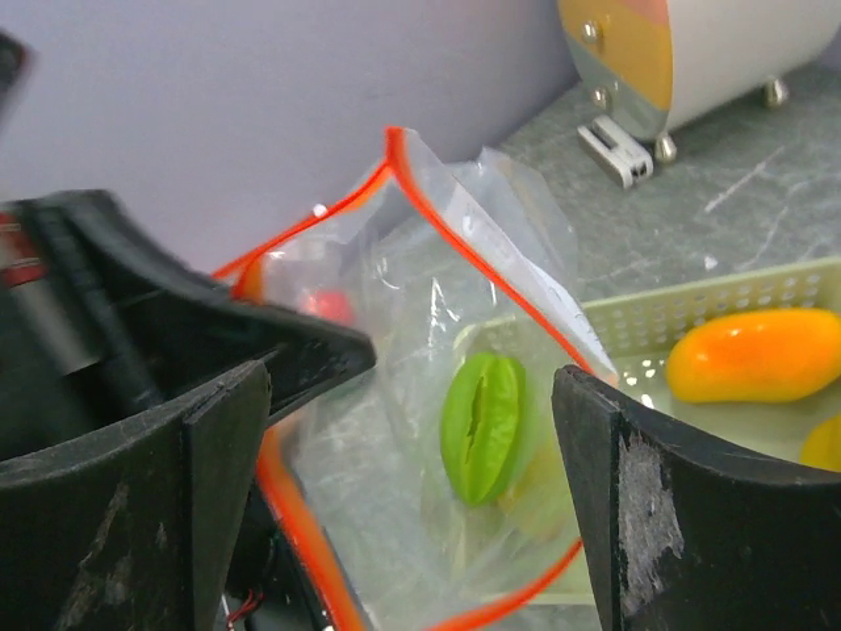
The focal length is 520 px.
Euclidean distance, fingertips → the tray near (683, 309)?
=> 31.9 cm.
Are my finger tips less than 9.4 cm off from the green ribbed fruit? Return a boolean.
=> False
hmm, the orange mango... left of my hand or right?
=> Right.
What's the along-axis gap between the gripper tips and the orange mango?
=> 12.6 cm.
